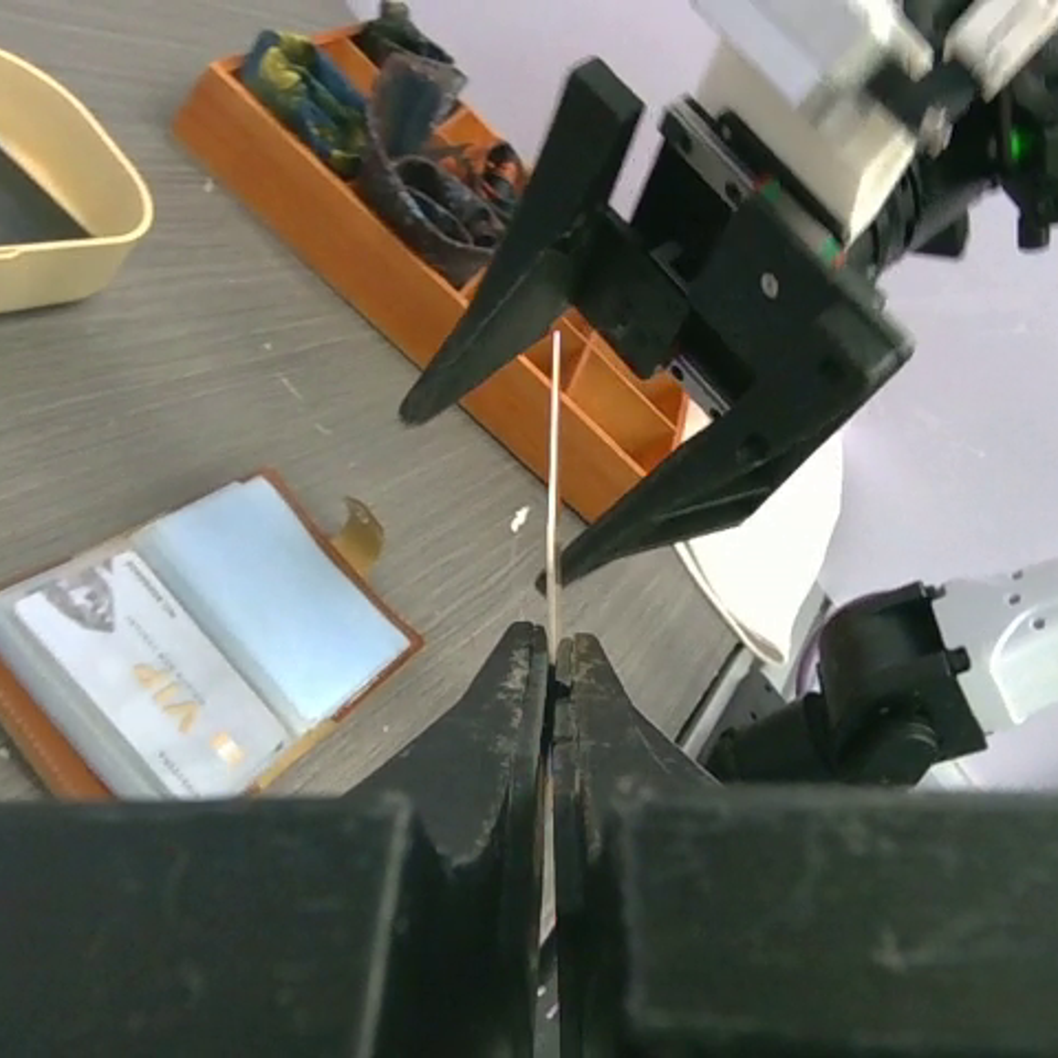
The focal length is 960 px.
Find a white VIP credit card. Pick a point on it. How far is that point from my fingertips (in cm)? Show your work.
Where the fingertips would meet: pixel (545, 650), depth ~ 14.9 cm
White VIP credit card: pixel (111, 622), depth ~ 30.6 cm
Forward = object depth - fingertip depth = 30.6 - 14.9 = 15.7 cm
Right of the fingertips ~ -14.3 cm
Down from the fingertips ~ 1.0 cm
Straight-line distance = sqrt(forward**2 + right**2 + down**2) = sqrt(15.7**2 + (-14.3)**2 + 1.0**2) = 21.3 cm
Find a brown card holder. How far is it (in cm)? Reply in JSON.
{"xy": [65, 772], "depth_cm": 27.7}
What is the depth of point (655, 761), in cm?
9.0
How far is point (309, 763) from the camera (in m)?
0.351
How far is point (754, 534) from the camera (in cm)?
70.2
